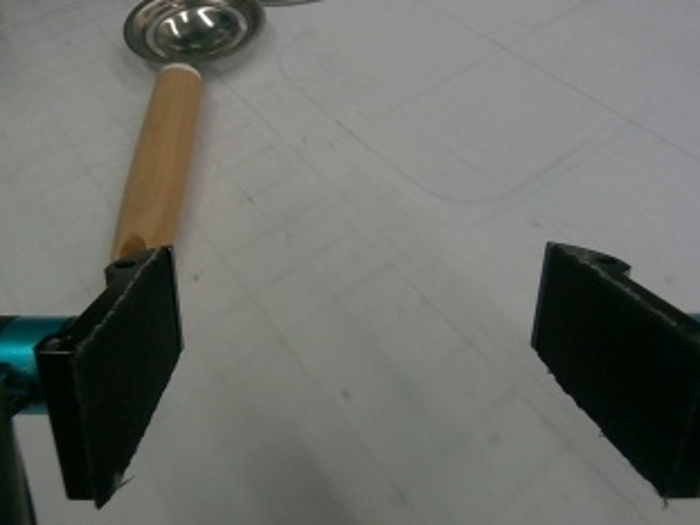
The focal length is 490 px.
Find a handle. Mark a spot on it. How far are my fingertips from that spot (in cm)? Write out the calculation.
Where the fingertips would meet: at (344, 282), depth ~ 11.2 cm
Handle: at (160, 154), depth ~ 19.5 cm
Forward = object depth - fingertip depth = 19.5 - 11.2 = 8.3 cm
Right of the fingertips ~ -6.6 cm
Down from the fingertips ~ -4.6 cm
Distance = sqrt(forward**2 + right**2 + down**2) = sqrt(8.3**2 + (-6.6)**2 + (-4.6)**2) = 11.6 cm
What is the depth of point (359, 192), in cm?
19.9
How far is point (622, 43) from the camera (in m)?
0.25
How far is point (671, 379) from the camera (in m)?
0.07
